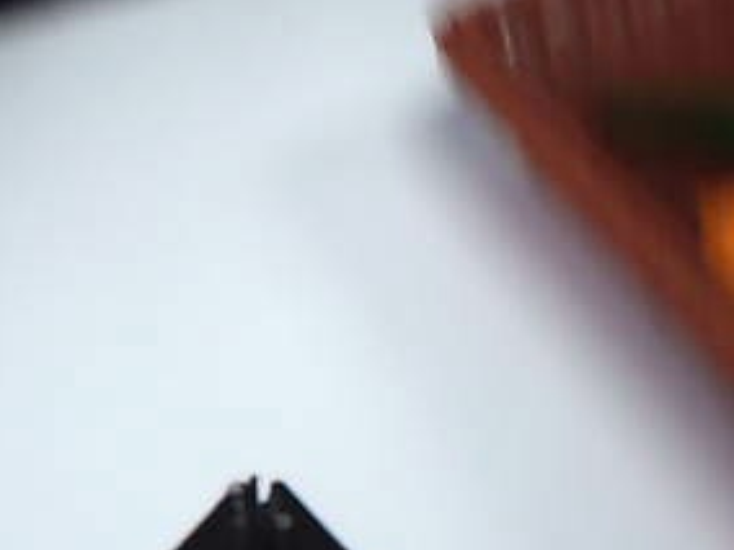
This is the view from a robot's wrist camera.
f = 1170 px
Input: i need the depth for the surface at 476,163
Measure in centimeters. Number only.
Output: 48.9
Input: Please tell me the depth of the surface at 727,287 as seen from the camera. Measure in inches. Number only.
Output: 14.0
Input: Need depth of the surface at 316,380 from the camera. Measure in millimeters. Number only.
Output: 413
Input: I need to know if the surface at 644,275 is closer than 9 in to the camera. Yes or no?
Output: no
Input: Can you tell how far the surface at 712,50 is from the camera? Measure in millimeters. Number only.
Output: 513
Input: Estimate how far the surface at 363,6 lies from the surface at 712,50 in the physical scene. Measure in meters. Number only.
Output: 0.164
